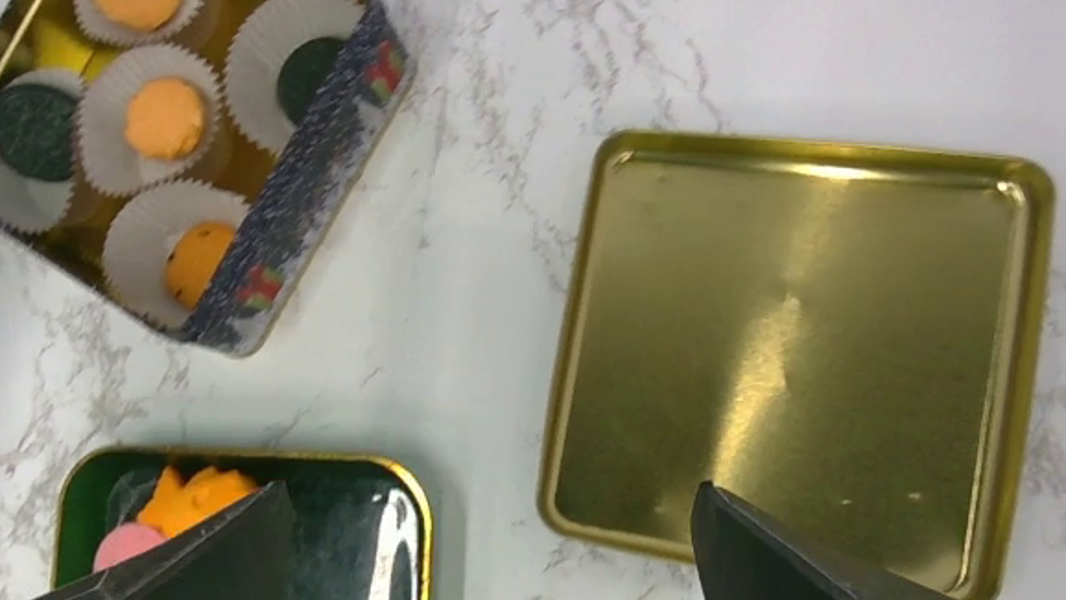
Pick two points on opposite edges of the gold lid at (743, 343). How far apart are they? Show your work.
True span: about 18.0 cm
Edges: (566, 316), (1032, 388)
Apparent span = sqrt((1032 - 566)^2 + (388 - 316)^2) = 472 px
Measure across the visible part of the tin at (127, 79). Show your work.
True span: about 18.0 cm
Edges: (6, 9), (342, 204)
Apparent span = sqrt((342 - 6)^2 + (204 - 9)^2) = 388 px
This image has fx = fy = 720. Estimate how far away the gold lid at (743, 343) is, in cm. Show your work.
Depth = focal length * true span / apparent span = 720 * 18.0 / 472 = 27.5 cm
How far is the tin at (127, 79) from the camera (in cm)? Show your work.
Depth = focal length * true span / apparent span = 720 * 18.0 / 388 = 33.4 cm
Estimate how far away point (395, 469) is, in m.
0.30
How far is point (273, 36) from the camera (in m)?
0.33
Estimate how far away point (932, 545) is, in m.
0.27
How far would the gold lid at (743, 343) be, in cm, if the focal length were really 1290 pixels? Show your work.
Depth = focal length * true span / apparent span = 1290 * 18.0 / 472 = 49.2 cm
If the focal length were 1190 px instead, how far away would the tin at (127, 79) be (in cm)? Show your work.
Depth = focal length * true span / apparent span = 1190 * 18.0 / 388 = 55.2 cm
